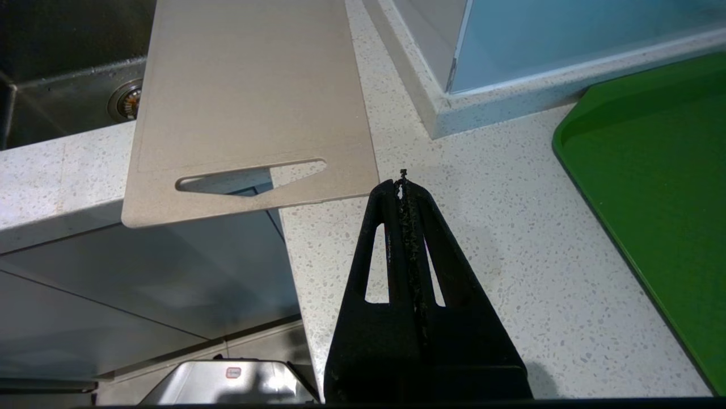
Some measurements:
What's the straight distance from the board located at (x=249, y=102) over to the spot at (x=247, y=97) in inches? Approx. 0.3 inches.
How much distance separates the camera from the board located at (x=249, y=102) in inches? Approx. 16.7 inches.
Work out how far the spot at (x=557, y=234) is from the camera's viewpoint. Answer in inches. Approx. 14.2 inches.
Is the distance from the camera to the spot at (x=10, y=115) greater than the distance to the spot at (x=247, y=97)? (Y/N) Y.
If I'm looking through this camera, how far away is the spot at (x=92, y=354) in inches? Approx. 33.6 inches.
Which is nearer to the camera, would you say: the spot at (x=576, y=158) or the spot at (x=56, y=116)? The spot at (x=576, y=158).
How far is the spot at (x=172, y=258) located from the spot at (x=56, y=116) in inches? Approx. 16.9 inches.
